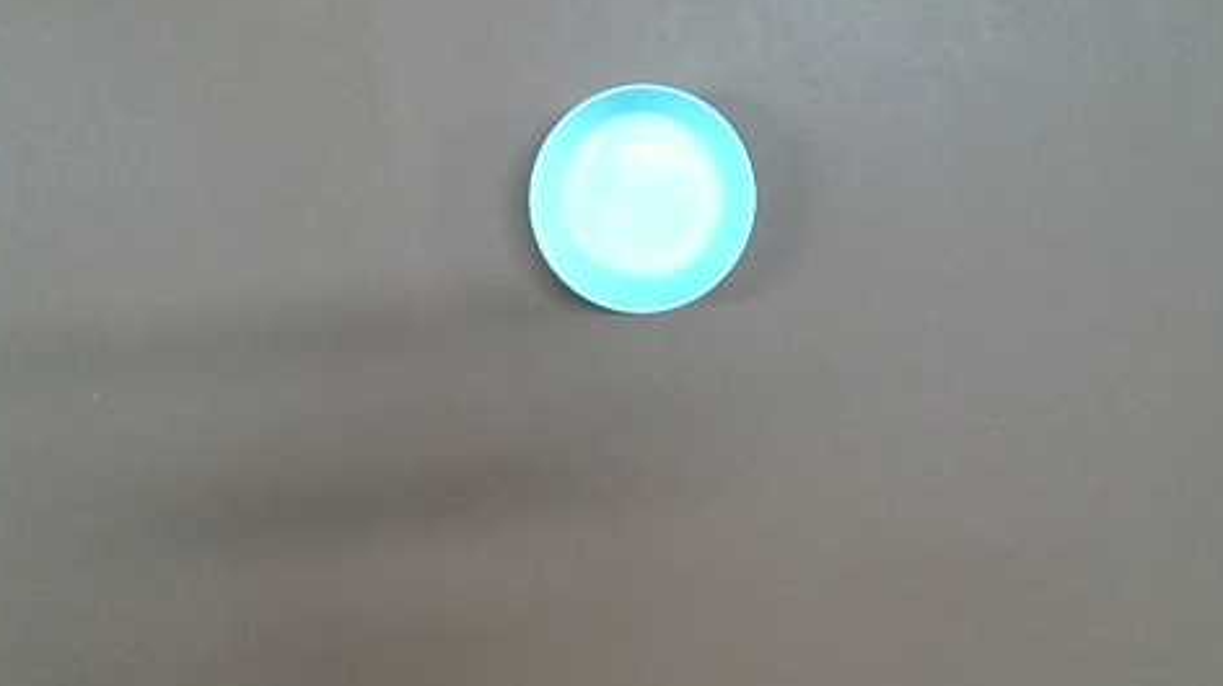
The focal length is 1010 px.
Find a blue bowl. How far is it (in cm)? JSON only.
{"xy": [646, 192], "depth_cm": 55.9}
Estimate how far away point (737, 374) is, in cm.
59.2
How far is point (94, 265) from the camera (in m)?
0.59
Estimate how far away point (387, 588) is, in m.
0.64
